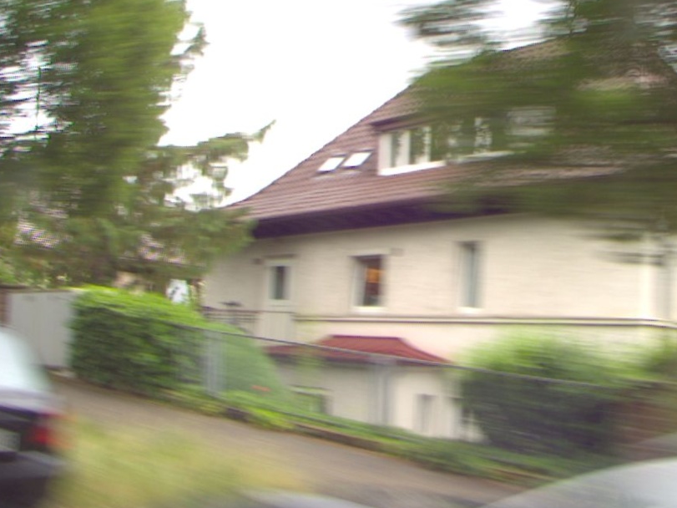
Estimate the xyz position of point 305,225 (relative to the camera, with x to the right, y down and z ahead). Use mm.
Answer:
(-710, -605, 18975)

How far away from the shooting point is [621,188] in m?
5.04

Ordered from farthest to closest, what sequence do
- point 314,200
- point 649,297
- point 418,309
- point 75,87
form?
point 314,200 → point 418,309 → point 649,297 → point 75,87

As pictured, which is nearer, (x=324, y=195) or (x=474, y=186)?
(x=474, y=186)

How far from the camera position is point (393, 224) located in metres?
17.1

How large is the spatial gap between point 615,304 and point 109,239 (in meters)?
9.52

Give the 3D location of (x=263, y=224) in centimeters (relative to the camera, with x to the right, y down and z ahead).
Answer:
(-168, -63, 1944)

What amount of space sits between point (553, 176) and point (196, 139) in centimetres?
1415

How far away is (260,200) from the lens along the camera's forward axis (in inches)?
883

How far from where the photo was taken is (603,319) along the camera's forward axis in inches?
513

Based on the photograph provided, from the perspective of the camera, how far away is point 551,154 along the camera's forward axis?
508 cm

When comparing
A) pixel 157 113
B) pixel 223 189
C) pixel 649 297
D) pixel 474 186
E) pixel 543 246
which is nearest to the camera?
pixel 474 186

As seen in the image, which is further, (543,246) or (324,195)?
(324,195)

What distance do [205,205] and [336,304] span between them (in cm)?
371

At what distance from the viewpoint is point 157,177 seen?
17188mm

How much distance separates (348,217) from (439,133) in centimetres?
1267

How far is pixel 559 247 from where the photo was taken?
13942 mm

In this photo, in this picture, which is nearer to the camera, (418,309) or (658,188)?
(658,188)

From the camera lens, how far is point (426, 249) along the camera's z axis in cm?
1641

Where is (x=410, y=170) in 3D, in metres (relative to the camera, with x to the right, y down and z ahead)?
(1.65, -1.77, 18.61)

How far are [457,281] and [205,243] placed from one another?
194 inches

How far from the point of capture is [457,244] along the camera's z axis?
1582 cm

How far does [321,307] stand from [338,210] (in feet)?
8.16
